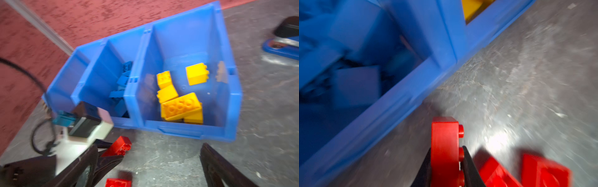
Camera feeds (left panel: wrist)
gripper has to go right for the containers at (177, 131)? Yes.
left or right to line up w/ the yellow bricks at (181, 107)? Right.
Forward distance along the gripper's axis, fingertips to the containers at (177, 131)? 7 centimeters.
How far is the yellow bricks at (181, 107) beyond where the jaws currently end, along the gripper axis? 10 centimeters.
